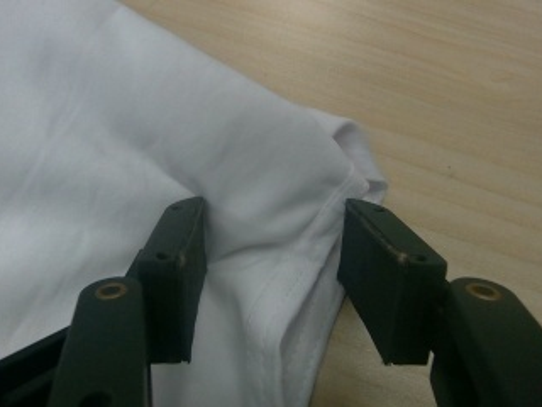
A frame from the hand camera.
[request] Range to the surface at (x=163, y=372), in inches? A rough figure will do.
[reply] About 3 inches from the camera.
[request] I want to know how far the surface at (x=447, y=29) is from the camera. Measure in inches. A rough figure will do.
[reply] 6 inches from the camera.
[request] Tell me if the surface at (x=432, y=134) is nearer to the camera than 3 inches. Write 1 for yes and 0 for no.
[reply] 0
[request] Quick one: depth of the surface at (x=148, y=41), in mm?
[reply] Close to 121 millimetres.
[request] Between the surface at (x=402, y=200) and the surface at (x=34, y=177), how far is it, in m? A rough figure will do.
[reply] The distance is about 0.11 metres.
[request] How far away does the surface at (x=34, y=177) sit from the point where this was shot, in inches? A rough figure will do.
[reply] Somewhere near 4 inches.
